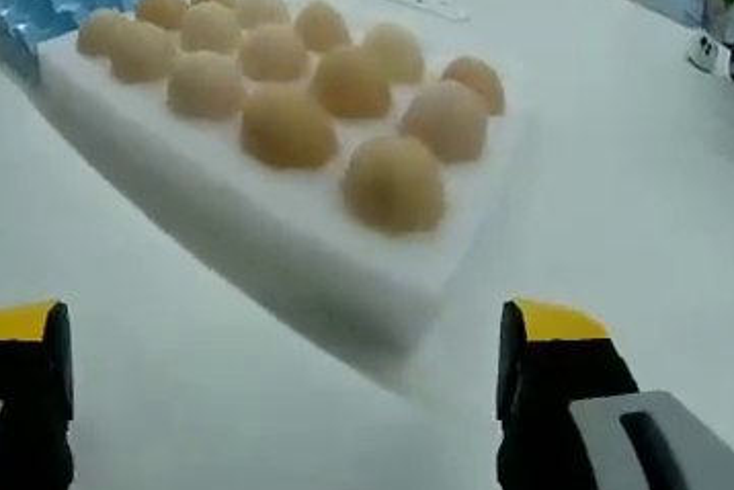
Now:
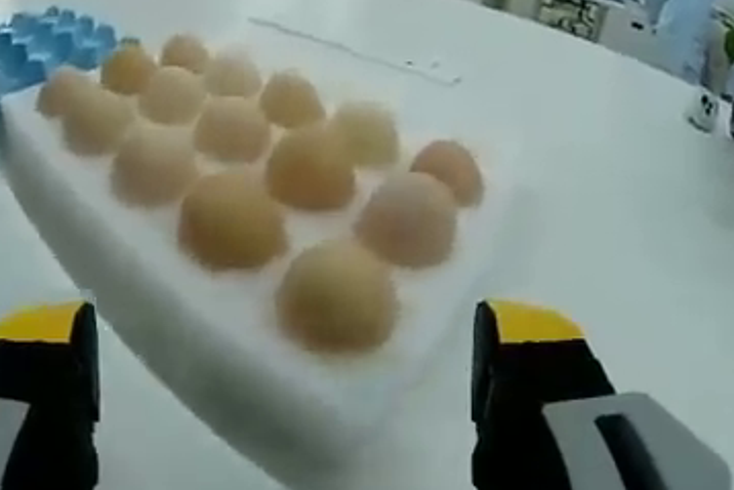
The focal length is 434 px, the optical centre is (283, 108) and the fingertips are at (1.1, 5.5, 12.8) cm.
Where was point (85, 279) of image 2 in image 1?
[142, 197]
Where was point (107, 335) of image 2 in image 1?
[173, 244]
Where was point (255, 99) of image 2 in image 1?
[290, 26]
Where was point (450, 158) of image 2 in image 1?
[475, 71]
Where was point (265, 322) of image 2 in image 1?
[329, 212]
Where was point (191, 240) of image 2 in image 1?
[253, 146]
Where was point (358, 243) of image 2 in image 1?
[408, 137]
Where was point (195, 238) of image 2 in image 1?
[257, 144]
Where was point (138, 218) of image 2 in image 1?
[197, 132]
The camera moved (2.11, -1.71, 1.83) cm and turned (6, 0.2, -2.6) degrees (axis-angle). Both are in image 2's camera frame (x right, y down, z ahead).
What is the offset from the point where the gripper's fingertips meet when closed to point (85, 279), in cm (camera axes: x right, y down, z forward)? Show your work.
In image 1: (142, 197)
Lens distortion: too large to triangulate
Depth by eye ≈ 17.0 cm
Right of the camera ≈ -8.9 cm
Down from the camera ≈ 7.7 cm
Offset = (right, down, depth) − fingertips = (-8.9, 7.7, 17.0) − (1.1, 5.5, 12.8) = (-10.0, 2.2, 4.2) cm
Between the fingers? no
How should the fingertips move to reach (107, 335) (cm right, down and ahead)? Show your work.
In image 1: (173, 244)
Lens distortion: too large to triangulate
Depth by eye ≈ 14.5 cm
Right of the camera ≈ -7.0 cm
Down from the camera ≈ 9.0 cm
Offset = (right, down, depth) − fingertips = (-7.0, 9.0, 14.5) − (1.1, 5.5, 12.8) = (-8.1, 3.5, 1.7) cm
Between the fingers? no
